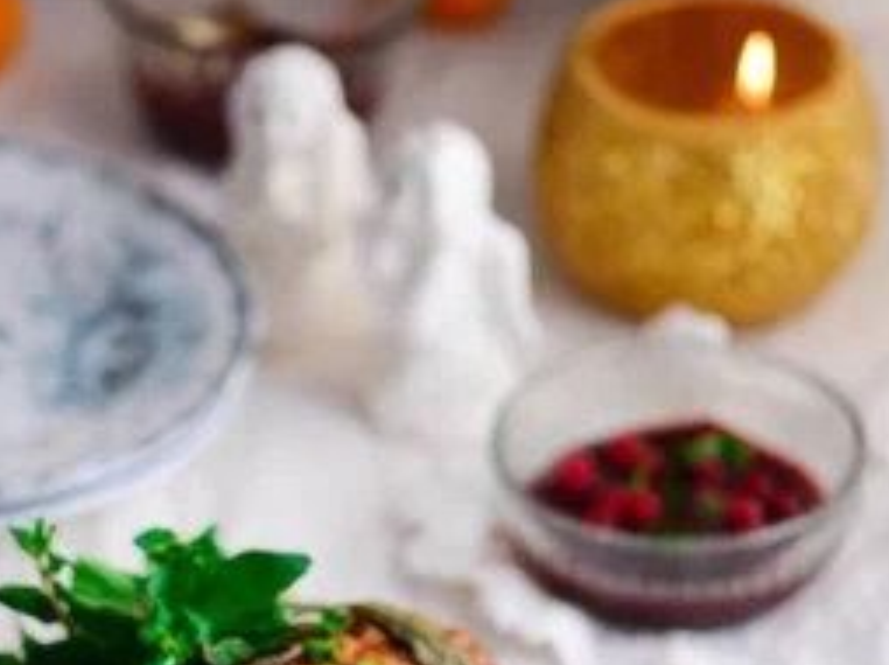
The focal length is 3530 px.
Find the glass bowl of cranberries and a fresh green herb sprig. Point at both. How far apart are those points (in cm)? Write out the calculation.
Glass bowl of cranberries: at (677, 481), depth ≈ 124.9 cm
Fresh green herb sprig: at (124, 649), depth ≈ 106.0 cm
Gap in the image plane ≈ 19.1 cm
Depth gap = 124.9 - 106.0 = 18.9 cm
Distance = sqrt(gap in the image plane^2 + depth gap^2) = sqrt(19.1^2 + 18.9^2) = 26.9 cm
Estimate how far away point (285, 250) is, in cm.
136.4
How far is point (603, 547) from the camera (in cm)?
120.2
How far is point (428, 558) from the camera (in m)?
1.246
